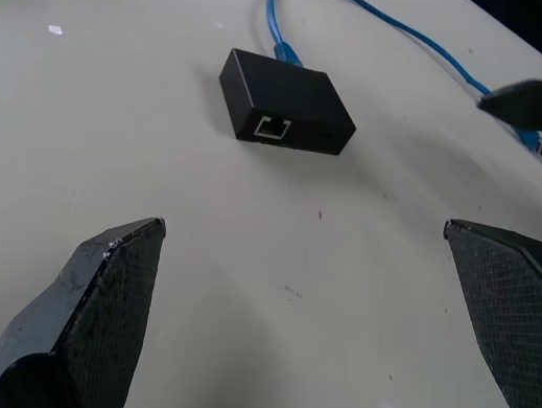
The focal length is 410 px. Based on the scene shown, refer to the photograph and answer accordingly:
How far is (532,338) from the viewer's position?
0.069 metres

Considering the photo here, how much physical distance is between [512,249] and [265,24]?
233mm

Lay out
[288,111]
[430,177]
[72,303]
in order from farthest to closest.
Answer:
[430,177] > [288,111] > [72,303]

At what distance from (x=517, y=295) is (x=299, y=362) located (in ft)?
0.245

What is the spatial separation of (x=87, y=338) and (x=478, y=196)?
0.804 ft

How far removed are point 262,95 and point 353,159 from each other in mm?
65

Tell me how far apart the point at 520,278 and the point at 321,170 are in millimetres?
131

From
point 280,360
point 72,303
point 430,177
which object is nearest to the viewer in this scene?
point 72,303

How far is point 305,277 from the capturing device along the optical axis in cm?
15.3

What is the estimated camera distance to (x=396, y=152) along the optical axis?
9.47 inches

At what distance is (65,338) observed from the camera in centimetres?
5.8

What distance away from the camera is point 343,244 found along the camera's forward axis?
173 millimetres

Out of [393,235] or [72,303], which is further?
[393,235]

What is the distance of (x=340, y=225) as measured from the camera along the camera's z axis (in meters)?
0.180

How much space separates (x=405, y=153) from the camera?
9.65 inches

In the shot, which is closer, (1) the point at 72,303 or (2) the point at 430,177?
(1) the point at 72,303

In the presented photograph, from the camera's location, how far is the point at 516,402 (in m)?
0.072

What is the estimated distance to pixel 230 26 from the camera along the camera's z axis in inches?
9.67

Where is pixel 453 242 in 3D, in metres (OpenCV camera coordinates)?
(0.043, 0.009, 0.097)

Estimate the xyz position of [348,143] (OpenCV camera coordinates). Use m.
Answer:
(0.042, -0.033, 0.224)

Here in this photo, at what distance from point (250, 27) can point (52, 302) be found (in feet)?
0.753

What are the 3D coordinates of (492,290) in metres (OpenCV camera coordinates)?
(0.044, 0.017, 0.081)
